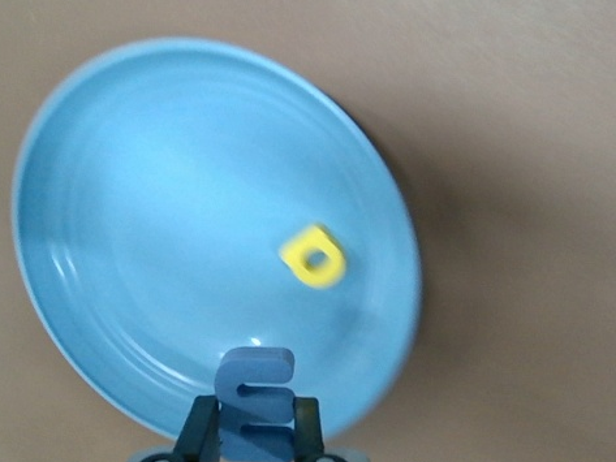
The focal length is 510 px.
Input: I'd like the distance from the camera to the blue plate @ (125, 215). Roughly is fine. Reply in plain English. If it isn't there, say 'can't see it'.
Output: From the lens, the blue plate @ (125, 215) is about 25 cm away.
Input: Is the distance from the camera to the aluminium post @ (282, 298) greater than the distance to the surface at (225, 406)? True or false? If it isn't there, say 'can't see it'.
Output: can't see it
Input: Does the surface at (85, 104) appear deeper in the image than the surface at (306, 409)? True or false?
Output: True
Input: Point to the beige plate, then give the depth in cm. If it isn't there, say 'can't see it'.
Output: can't see it
